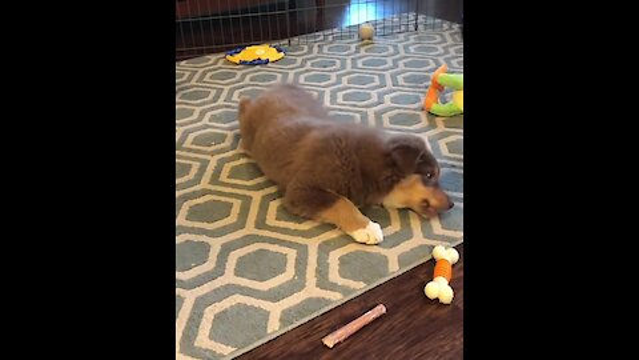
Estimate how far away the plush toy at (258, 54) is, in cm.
322.3
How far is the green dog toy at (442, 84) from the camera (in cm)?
237.3
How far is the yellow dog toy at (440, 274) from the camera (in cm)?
140.5
